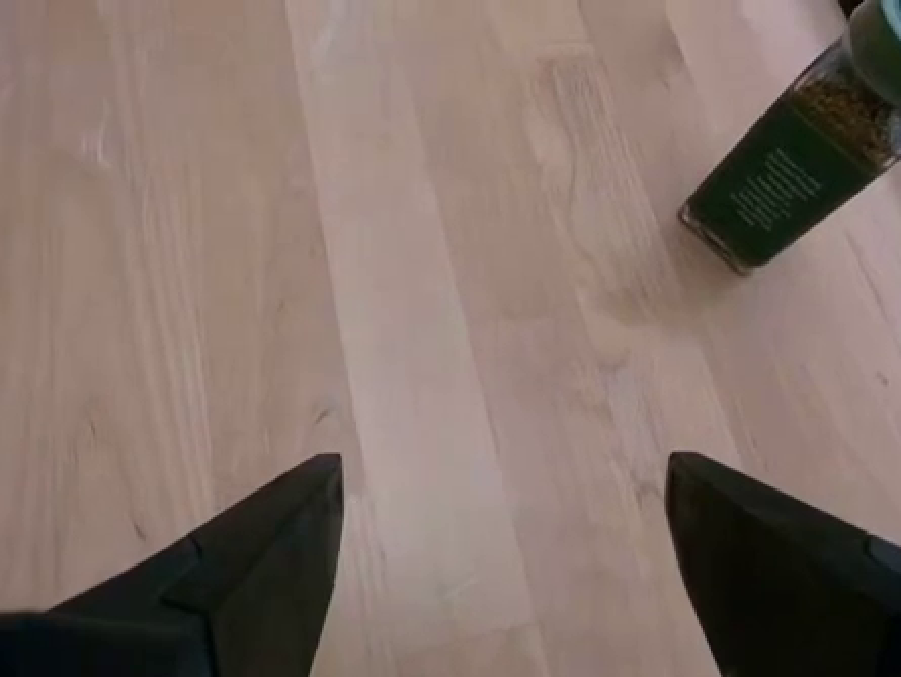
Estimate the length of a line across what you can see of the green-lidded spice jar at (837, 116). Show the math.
Real size ≈ 4.1 cm
Edges: (803, 73), (882, 171)
Size in the image = sqrt((882 - 803)^2 + (171 - 73)^2) = 126 px
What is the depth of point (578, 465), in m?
0.233
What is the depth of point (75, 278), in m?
0.222
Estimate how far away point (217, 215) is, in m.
0.240
